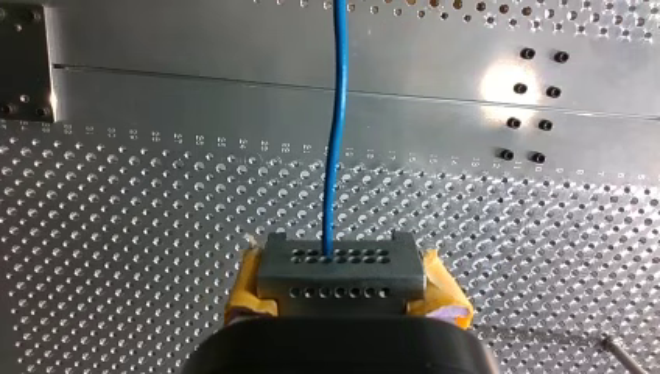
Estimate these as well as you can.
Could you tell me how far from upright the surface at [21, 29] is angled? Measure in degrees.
90

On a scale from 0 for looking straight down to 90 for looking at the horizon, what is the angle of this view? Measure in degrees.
16

